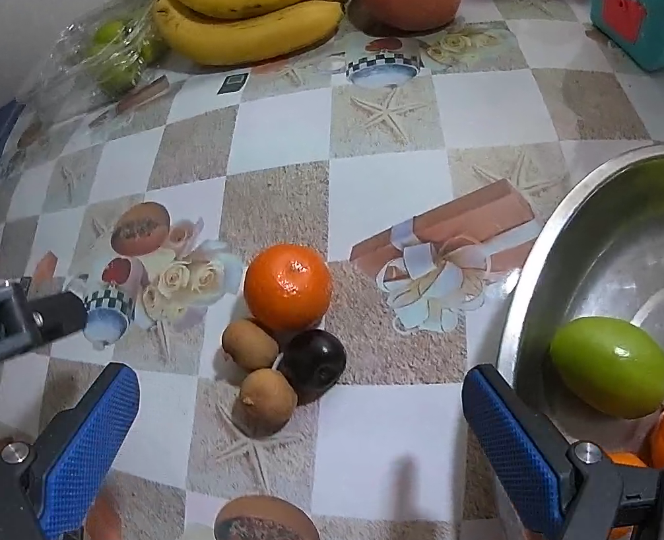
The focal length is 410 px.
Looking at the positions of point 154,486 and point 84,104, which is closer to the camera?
point 154,486

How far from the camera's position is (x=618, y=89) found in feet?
0.643

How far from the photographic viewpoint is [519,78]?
217 mm

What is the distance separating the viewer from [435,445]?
0.160 meters

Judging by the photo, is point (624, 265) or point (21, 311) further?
point (624, 265)

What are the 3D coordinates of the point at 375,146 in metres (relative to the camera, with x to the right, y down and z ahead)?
(0.025, -0.070, 0.223)

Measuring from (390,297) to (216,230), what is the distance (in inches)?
4.38

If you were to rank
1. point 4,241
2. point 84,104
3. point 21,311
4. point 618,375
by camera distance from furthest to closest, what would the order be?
point 84,104 → point 4,241 → point 618,375 → point 21,311

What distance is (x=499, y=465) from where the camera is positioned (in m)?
0.088

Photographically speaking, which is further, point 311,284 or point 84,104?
point 84,104

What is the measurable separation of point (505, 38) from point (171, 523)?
0.366 m

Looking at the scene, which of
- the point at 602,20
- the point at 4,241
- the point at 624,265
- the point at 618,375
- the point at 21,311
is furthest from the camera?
the point at 4,241

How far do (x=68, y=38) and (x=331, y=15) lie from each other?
0.354 metres

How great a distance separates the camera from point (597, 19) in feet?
0.694

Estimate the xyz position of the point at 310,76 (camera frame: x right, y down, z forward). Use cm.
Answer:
(-1.3, -13.5, 26.0)

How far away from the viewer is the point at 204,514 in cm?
16.9

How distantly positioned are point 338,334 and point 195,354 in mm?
79

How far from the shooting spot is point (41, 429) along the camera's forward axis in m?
0.212

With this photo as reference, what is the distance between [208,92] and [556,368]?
11.65 inches

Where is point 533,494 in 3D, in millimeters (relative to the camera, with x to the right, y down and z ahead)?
(44, 48, 69)

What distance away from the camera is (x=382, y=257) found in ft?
0.653

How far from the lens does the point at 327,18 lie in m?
0.254

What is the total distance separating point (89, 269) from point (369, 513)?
239mm
